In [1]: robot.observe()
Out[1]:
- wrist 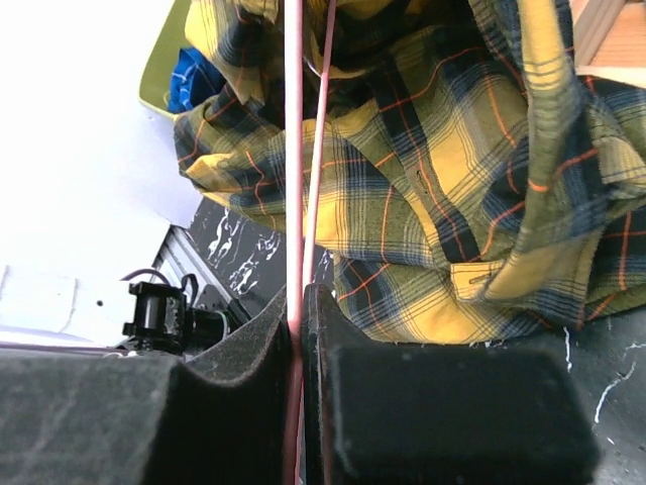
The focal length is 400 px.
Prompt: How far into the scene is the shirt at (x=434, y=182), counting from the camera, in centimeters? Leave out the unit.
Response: 29.3

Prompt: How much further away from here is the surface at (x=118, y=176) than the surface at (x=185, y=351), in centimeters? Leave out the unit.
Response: 20.6

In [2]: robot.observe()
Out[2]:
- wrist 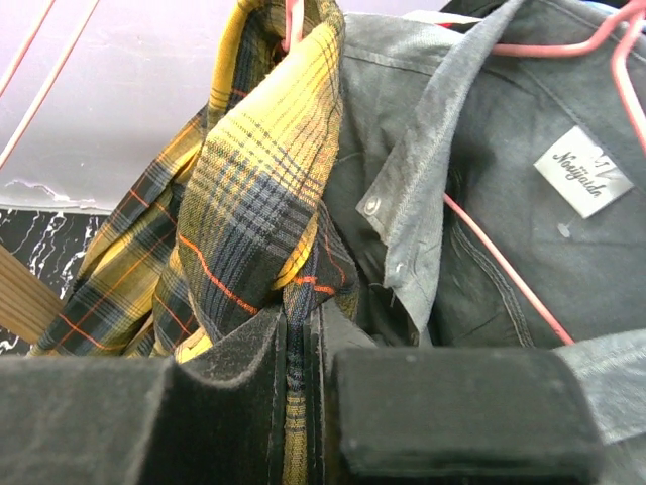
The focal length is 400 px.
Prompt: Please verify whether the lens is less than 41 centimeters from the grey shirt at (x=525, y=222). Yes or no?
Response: yes

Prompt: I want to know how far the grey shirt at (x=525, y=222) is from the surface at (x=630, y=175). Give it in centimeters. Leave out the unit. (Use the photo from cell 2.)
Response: 5.3

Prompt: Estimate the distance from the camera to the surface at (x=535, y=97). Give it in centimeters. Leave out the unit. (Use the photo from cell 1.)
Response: 14.4

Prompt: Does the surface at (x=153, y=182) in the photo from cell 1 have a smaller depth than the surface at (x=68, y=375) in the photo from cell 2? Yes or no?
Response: no

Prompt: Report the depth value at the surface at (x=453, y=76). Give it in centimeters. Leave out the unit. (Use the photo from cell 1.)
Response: 26.2

